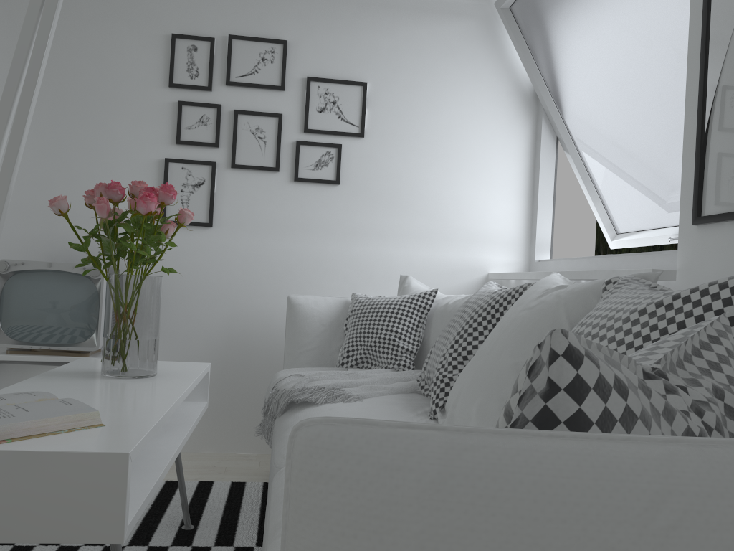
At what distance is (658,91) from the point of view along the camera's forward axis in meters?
2.35

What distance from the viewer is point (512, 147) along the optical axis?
3173 mm

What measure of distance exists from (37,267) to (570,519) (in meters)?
2.63

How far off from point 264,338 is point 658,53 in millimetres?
2018

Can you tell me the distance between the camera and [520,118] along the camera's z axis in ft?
10.4

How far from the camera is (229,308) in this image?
3.00 m

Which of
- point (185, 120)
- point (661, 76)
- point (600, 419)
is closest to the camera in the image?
point (600, 419)

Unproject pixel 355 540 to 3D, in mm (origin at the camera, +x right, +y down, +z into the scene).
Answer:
(-5, 127, 304)

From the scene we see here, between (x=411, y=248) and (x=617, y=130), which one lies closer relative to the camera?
(x=617, y=130)

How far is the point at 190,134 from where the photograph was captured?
9.74ft

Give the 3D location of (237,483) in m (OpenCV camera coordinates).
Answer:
(-0.52, 0.84, 2.55)

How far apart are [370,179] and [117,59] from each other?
4.23ft

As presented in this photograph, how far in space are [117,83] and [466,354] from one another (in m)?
2.11

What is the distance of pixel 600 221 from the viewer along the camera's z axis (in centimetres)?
313

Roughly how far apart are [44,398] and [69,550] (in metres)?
0.75

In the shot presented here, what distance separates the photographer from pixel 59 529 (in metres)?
1.11

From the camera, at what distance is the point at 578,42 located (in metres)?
2.66

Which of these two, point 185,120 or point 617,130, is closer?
point 617,130

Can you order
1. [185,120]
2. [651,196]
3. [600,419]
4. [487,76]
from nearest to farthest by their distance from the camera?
[600,419]
[651,196]
[185,120]
[487,76]

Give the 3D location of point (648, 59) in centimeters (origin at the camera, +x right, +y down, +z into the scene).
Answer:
(103, -78, 232)

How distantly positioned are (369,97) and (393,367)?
4.51 ft

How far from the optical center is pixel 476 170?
10.3 ft

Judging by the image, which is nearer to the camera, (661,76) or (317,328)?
(661,76)
